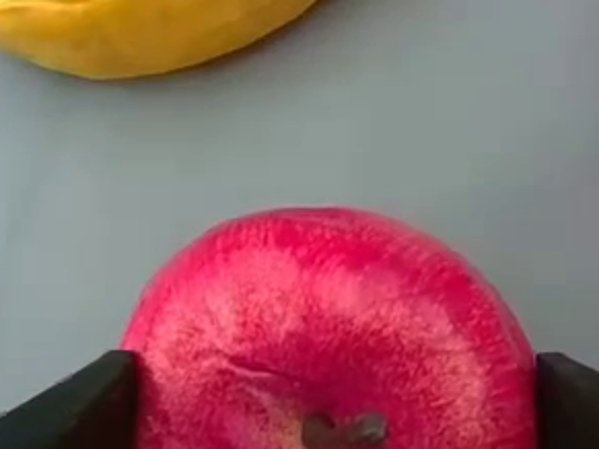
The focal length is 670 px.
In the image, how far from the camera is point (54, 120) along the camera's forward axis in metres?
0.18

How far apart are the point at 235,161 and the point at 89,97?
1.73 inches

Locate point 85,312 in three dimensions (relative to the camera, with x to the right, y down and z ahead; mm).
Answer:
(-55, 22, 167)

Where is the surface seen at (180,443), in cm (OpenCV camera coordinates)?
(-1.8, 3.3, 9.7)

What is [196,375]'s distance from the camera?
9.8cm

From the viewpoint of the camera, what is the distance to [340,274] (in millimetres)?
100

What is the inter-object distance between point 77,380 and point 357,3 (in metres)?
0.13

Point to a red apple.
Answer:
(330, 412)

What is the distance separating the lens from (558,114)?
0.555 ft

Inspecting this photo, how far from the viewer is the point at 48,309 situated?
168 millimetres

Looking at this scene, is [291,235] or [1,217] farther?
[1,217]

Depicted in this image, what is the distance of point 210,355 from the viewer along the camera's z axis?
98 mm

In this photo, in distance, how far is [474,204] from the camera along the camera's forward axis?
166 mm

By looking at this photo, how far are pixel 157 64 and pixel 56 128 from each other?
33 mm

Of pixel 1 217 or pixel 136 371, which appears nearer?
pixel 136 371

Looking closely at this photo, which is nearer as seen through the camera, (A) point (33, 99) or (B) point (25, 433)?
(B) point (25, 433)

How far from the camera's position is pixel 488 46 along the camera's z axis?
17.3 cm
